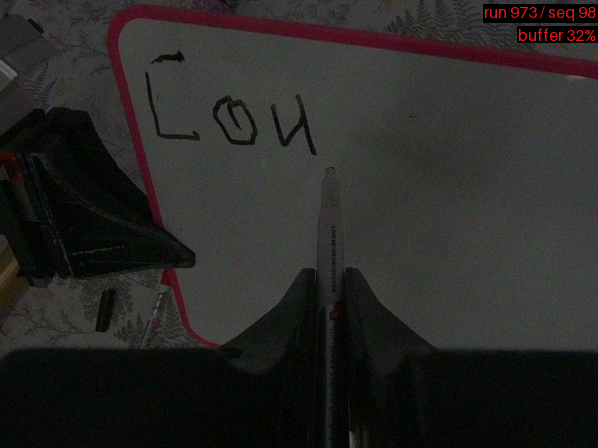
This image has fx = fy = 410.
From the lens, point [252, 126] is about 23 cm away.
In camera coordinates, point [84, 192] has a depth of 26 cm.
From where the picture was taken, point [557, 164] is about 18 cm away.
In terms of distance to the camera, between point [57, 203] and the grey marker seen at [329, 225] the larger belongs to point [57, 203].
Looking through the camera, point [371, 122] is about 20 cm away.
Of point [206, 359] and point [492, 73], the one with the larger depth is point [492, 73].
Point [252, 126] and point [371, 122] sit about 7 cm from each other.
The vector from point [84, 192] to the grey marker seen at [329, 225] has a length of 18 cm.
